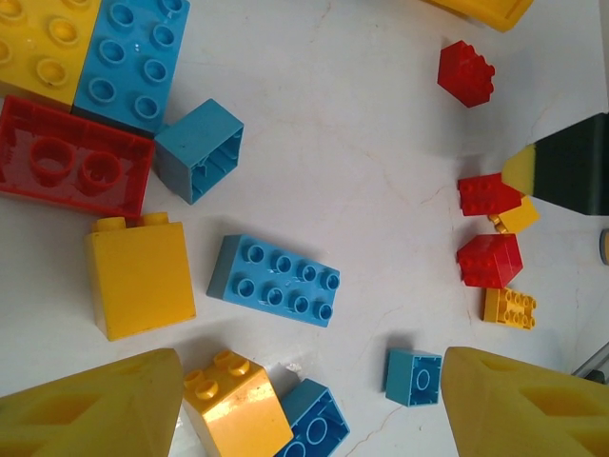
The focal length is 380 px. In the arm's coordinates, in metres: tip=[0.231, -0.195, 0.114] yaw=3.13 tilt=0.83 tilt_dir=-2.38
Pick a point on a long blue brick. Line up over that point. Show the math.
Long blue brick: pixel (274, 281)
Spot straight below the gripper: (179, 321)
Gap right in the picture ≈ 0.040 m
Gap up in the picture ≈ 0.017 m
Picture right, in the arm's axes = (cos(yaw), sin(yaw)) = (cos(3.13), sin(3.13)) = (-1.000, 0.012)
Picture up, in the arm's axes = (-sin(yaw), cos(yaw)) = (-0.012, -1.000)
Move = gap right · picture right + gap up · picture up = 0.040 · (-1.000, 0.012) + 0.017 · (-0.012, -1.000) = (-0.040, -0.017) m
New position = tip + move = (0.231, -0.195) + (-0.040, -0.017) = (0.191, -0.212) m
Length of the move = √((-0.040)² + (-0.017)²) = 0.043 m
Lined up before the move (within 0.02 m)? 0.043 ≥ 0.02, so no
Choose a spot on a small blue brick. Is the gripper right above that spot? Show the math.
Small blue brick: pixel (413, 376)
Spot straight below the gripper: (179, 321)
Gap right in the picture ≈ 0.145 m
Gap up in the picture ≈ -0.048 m
Picture right, in the arm's axes = (cos(yaw), sin(yaw)) = (cos(3.13), sin(3.13)) = (-1.000, 0.012)
Picture up, in the arm's axes = (-sin(yaw), cos(yaw)) = (-0.012, -1.000)
Move = gap right · picture right + gap up · picture up = 0.145 · (-1.000, 0.012) + (-0.048) · (-0.012, -1.000) = (-0.144, 0.050) m
New position = tip + move = (0.231, -0.195) + (-0.144, 0.050) = (0.087, -0.145) m
Length of the move = √((-0.144)² + 0.050²) = 0.152 m
Lined up (within 0.02 m)? 0.152 ≥ 0.02, so no
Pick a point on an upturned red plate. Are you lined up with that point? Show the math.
Upturned red plate: pixel (76, 169)
Spot straight below the gripper: (179, 321)
Gap right in the picture ≈ -0.045 m
Gap up in the picture ≈ 0.061 m
Picture right, in the arm's axes = (cos(yaw), sin(yaw)) = (cos(3.13), sin(3.13)) = (-1.000, 0.012)
Picture up, in the arm's axes = (-sin(yaw), cos(yaw)) = (-0.012, -1.000)
Move = gap right · picture right + gap up · picture up = -0.045 · (-1.000, 0.012) + 0.061 · (-0.012, -1.000) = (0.044, -0.062) m
New position = tip + move = (0.231, -0.195) + (0.044, -0.062) = (0.275, -0.257) m
Length of the move = √(0.044² + (-0.062)²) = 0.076 m
Lined up (within 0.02 m)? 0.076 ≥ 0.02, so no
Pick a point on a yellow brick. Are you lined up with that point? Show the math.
Yellow brick: pixel (141, 276)
Spot straight below the gripper: (179, 321)
Gap right in the picture ≈ -0.024 m
Gap up in the picture ≈ 0.022 m
Picture right, in the arm's axes = (cos(yaw), sin(yaw)) = (cos(3.13), sin(3.13)) = (-1.000, 0.012)
Picture up, in the arm's axes = (-sin(yaw), cos(yaw)) = (-0.012, -1.000)
Move = gap right · picture right + gap up · picture up = -0.024 · (-1.000, 0.012) + 0.022 · (-0.012, -1.000) = (0.024, -0.022) m
New position = tip + move = (0.231, -0.195) + (0.024, -0.022) = (0.255, -0.217) m
Length of the move = √(0.024² + (-0.022)²) = 0.033 m
Lined up (within 0.02 m)? 0.033 ≥ 0.02, so no
